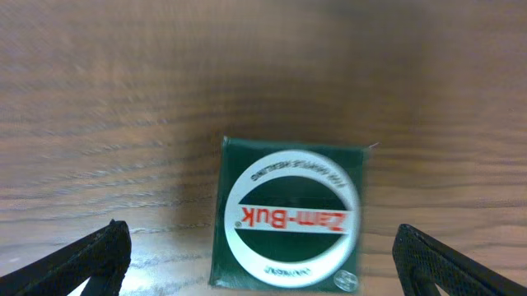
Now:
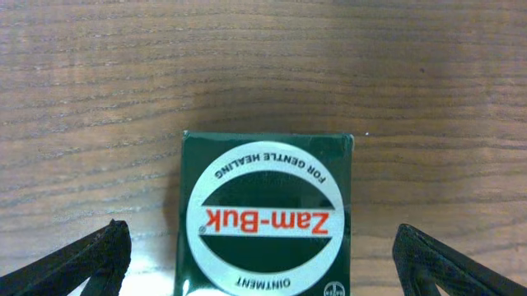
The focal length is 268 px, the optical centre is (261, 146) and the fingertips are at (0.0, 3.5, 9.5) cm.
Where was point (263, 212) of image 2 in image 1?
[291, 211]
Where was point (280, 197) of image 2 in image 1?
[305, 199]
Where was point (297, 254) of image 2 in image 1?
[317, 247]
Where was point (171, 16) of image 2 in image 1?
[205, 28]
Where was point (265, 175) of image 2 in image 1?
[293, 179]
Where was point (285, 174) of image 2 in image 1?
[310, 179]
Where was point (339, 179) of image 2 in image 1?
[355, 185]
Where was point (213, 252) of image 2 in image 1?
[246, 243]
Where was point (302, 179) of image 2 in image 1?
[325, 184]
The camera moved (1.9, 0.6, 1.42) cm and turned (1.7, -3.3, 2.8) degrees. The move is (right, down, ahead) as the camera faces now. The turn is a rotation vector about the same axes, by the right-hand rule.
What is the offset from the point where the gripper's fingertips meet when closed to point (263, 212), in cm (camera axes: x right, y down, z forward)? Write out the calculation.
Match in image 1: (291, 211)
Lens distortion: small
Corrected for the turn = (291, 211) rotated by (-1.7, 3.3, -2.8) degrees = (310, 218)
Shift in x = 310 - 263 = 47 px
Pixels from centre = 310 - 261 = 49 px
Depth = (focal length * move right - pixels from centre * move ahead) / shift = (268 * 1.9 - 49 * 1.42) / 47 = (509.2 - 69.58) / 47 = 439.62 / 47 = 9.4 cm
Right of the camera = (x - centre x) * depth / focal length = (263 - 261) * 9.4 / 268 = 0.1 cm
Down from the camera = (y - centre y) * depth / focal length = (212 - 146) * 9.4 / 268 = 2.3 cm
From the fingertips = (right, down, depth) - fingertips = (0.1, 2.3, 9.4) - (0.0, 3.5, 9.5) = (0.1, -1.2, -0.1) cm
Would closing now pinch that exact spot? maybe
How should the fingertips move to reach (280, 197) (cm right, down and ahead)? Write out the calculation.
Match in image 1: (305, 199)
Lens distortion: small
Corrected for the turn = (305, 199) rotated by (-1.7, 3.3, -2.8) degrees = (324, 205)
Shift in x = 324 - 280 = 44 px
Pixels from centre = 324 - 261 = 63 px
Depth = (focal length * move right - pixels from centre * move ahead) / shift = (268 * 1.9 - 63 * 1.42) / 44 = (509.2 - 89.46) / 44 = 419.74 / 44 = 9.5 cm
Right of the camera = (x - centre x) * depth / focal length = (280 - 261) * 9.5 / 268 = 0.7 cm
Down from the camera = (y - centre y) * depth / focal length = (197 - 146) * 9.5 / 268 = 1.8 cm
From the fingertips = (right, down, depth) - fingertips = (0.7, 1.8, 9.5) - (0.0, 3.5, 9.5) = (0.7, -1.7, 0.0) cm
Would closing now pinch that exact spot? maybe
